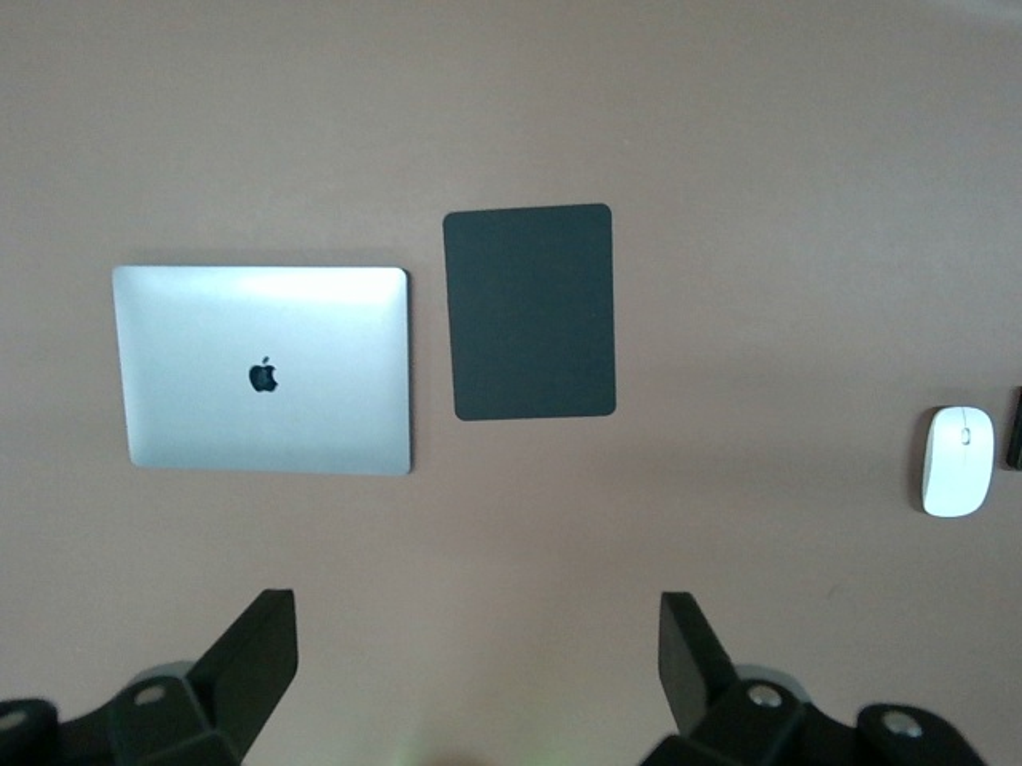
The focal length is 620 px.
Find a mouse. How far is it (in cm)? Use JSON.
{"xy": [957, 460], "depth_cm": 59.4}
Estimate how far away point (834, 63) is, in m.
0.56
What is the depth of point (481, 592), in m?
0.67
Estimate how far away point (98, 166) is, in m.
0.61
